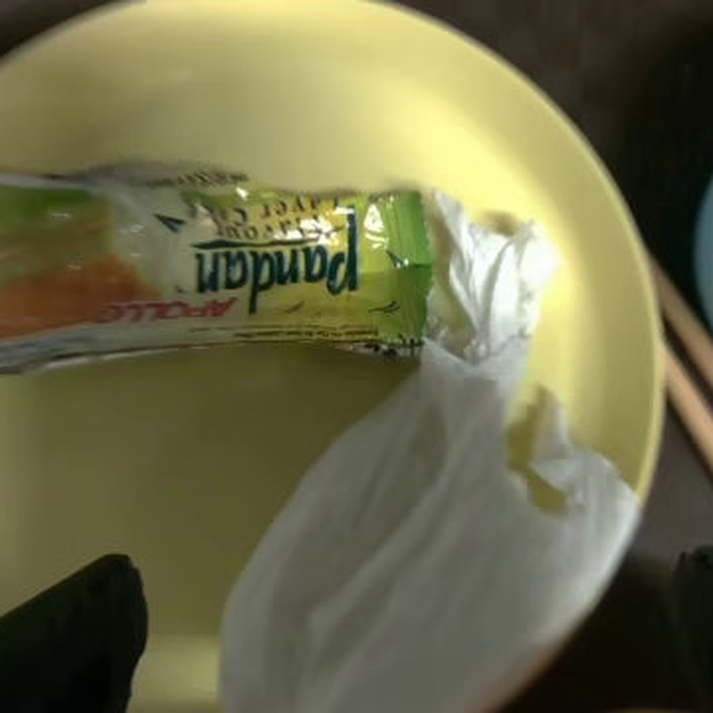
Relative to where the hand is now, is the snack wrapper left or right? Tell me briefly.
That's left.
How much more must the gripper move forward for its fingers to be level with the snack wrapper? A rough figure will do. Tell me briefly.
0.07 m.
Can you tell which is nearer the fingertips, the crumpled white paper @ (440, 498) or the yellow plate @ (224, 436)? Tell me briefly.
The crumpled white paper — that one's closer.
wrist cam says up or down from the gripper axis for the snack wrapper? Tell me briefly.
Go up to aim at the snack wrapper.
